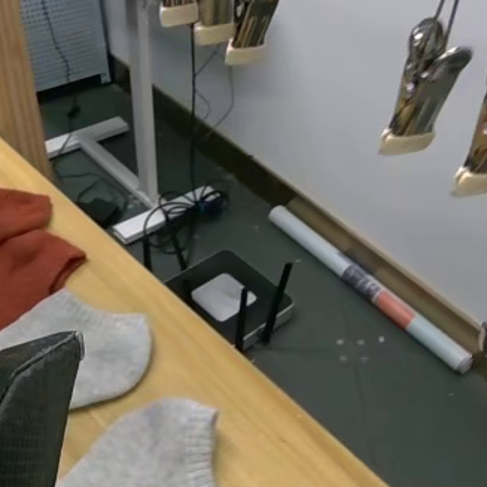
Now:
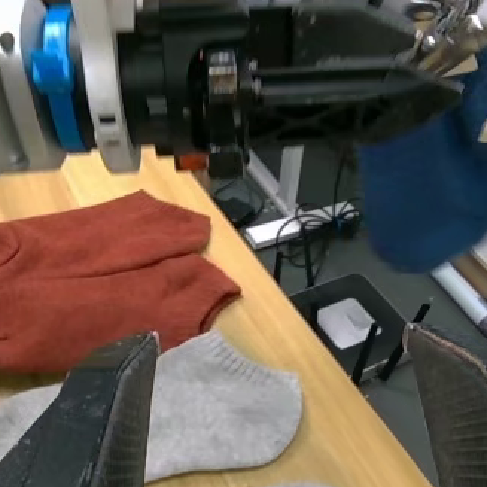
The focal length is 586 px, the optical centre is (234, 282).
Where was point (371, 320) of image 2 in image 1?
[242, 288]
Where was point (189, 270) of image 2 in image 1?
[34, 244]
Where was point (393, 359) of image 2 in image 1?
[271, 322]
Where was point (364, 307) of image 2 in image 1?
[236, 279]
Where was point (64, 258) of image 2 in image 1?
out of view
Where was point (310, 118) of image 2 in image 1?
moved
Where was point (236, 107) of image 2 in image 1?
moved
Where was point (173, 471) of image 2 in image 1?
hidden
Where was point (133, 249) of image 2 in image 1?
out of view
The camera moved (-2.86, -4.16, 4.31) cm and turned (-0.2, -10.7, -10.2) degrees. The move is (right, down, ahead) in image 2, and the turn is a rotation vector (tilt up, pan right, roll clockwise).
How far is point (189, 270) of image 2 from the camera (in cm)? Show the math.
Match in image 1: (34, 244)
Lens distortion: small
Corrected for the turn = (34, 244) rotated by (0.2, 10.7, 10.2) degrees = (159, 220)
Shift in y = 220 - 270 = -50 px
Pixels from centre = 220 - 282 = -62 px
Depth = (focal length * move down - pixels from centre * move ahead) / shift = (586 * (-4.16) - (-62) * 4.31) / (-50) = (-2437.76 - (-267.22)) / (-50) = -2170.54 / (-50) = 43.4 cm
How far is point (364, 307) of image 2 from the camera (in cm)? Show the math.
Match in image 1: (236, 279)
Lens distortion: small
Corrected for the turn = (236, 279) rotated by (0.2, 10.7, 10.2) degrees = (347, 287)
Shift in y = 287 - 307 = -20 px
Pixels from centre = 287 - 282 = 5 px
Depth = (focal length * move down - pixels from centre * move ahead) / shift = (586 * (-4.16) - 5 * 4.31) / (-20) = (-2437.76 - 21.55) / (-20) = -2459.31 / (-20) = 123.0 cm
